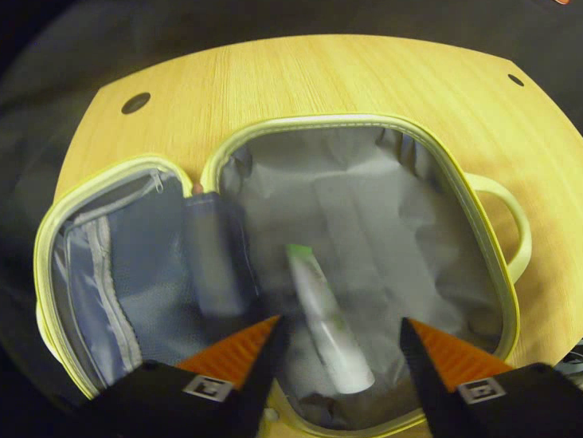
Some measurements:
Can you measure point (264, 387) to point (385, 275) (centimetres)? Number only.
17.8

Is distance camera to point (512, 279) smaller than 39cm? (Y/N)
Y

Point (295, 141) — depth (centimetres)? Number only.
24.4

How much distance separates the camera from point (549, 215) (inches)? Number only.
9.7

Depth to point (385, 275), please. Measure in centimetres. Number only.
23.4

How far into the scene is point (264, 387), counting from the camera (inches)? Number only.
3.7

